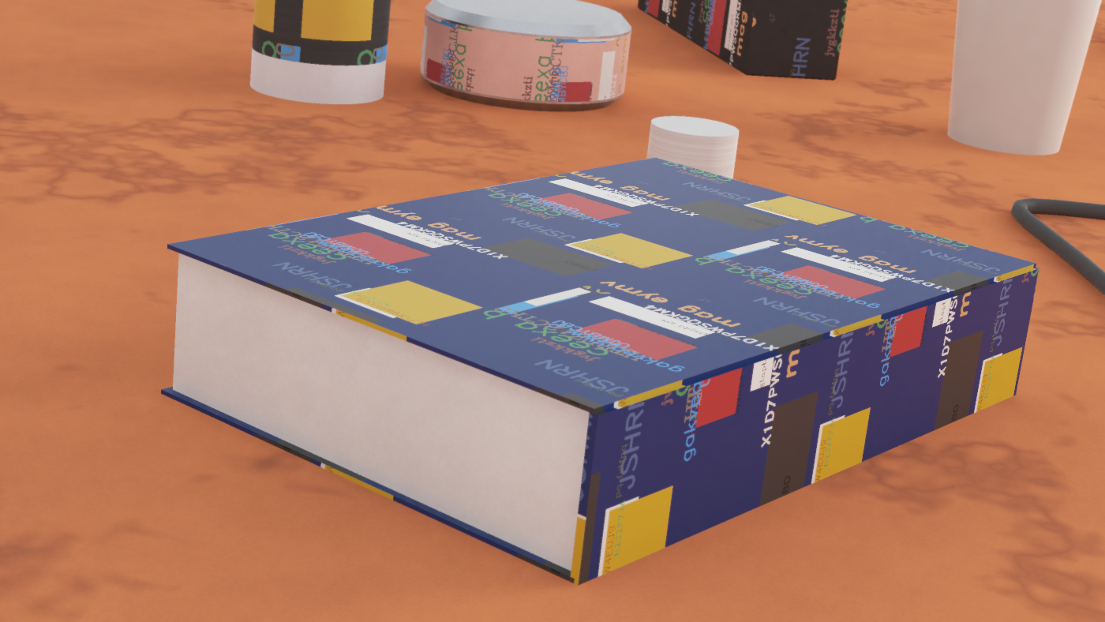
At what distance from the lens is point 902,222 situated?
643 mm

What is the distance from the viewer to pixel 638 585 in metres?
0.352

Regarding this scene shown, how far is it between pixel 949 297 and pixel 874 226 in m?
0.057

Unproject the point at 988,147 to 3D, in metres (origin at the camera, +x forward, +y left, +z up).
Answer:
(0.775, -0.177, 0.067)

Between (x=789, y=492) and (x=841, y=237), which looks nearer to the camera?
(x=789, y=492)

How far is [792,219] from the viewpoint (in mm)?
487

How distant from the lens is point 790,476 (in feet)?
1.314

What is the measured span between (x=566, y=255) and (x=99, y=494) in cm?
12.2

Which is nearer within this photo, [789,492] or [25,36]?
[789,492]

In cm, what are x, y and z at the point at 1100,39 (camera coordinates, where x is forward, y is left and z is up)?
(112.8, -32.4, 16.1)

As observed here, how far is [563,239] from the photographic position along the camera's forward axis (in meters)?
0.446

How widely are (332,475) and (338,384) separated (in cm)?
1.9

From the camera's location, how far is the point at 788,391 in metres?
0.390

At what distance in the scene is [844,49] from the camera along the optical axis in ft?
3.248

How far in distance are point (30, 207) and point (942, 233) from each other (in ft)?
0.960

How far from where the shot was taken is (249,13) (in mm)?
909

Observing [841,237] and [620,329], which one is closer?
[620,329]
